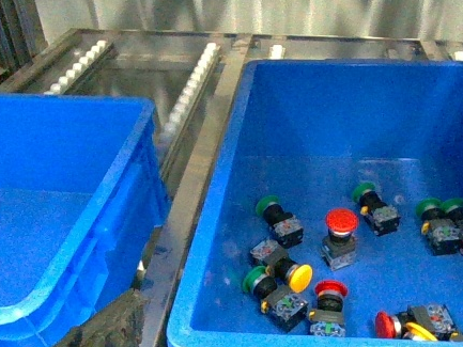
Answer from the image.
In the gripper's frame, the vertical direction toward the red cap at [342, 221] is down.
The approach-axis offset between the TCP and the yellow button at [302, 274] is 323 millimetres.
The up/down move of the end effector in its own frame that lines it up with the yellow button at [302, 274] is 249 millimetres down.
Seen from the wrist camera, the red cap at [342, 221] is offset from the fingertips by 73 millimetres right.
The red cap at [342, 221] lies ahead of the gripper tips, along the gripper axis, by 356 millimetres.
